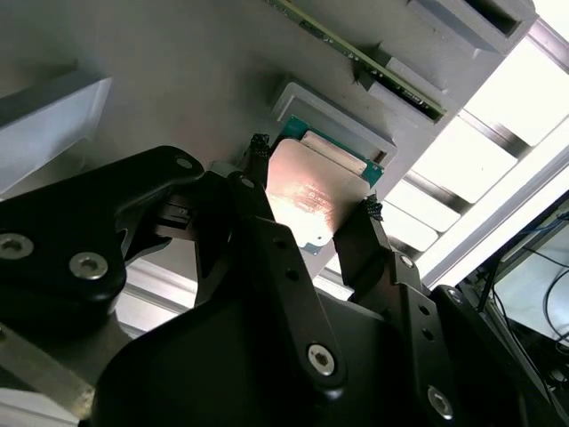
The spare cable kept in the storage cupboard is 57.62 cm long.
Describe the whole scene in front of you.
A black gripper with silver screws holds a flat, shiny metal-topped part with a green-blue edge over a grey surface. A narrow green circuit board stands in a grey holder nearby, and there are other grey fixtures around it. Bright white panels run along the right side, with some dark cables beyond them.
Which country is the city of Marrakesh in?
Morocco
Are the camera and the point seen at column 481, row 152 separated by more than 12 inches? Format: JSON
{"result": false}
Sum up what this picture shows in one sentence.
Black gripper fingers are holding a small metal-topped electronic component above a grey work surface with a circuit board nearby.
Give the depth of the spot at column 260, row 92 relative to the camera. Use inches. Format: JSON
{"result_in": 6.2}
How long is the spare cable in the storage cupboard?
57.62 cm
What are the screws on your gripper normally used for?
Fastening parts together
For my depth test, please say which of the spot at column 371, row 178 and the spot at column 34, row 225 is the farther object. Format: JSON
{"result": "spot at column 371, row 178"}
